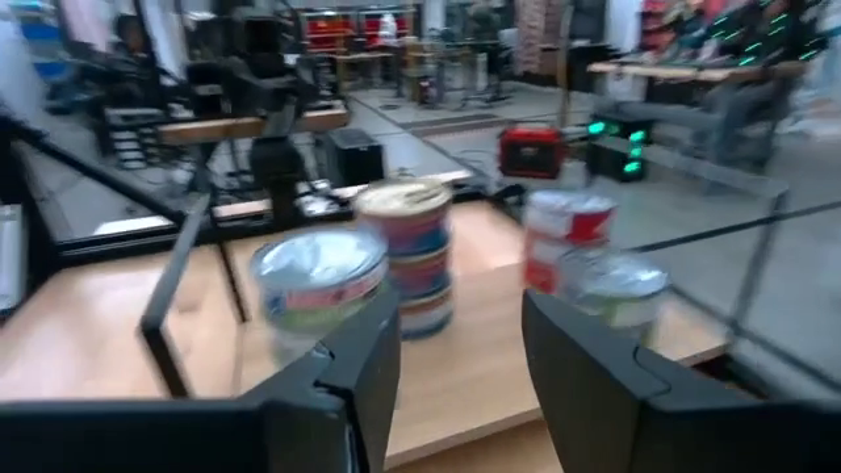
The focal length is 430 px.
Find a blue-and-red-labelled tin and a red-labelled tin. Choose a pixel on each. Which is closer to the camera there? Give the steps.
Blue-and-red-labelled tin: pixel (401, 205), depth ≈ 35.8 cm
Red-labelled tin: pixel (568, 216), depth ≈ 42.1 cm
Depths: 35.8 < 42.1
Closer: blue-and-red-labelled tin
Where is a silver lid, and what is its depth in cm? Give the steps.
Location: (322, 258)
Edges: (251, 267), (385, 252)
Size in the image = sqrt((385 - 251)^2 + (267 - 252)^2) = 135 px
Physical size ≈ 8.8 cm
Depth = focal length * physical size / size in the image = 430 * 8.8 / 135 = 28.0 cm
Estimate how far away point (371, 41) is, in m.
4.513
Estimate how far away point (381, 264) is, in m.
0.284
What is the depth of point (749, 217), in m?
2.710
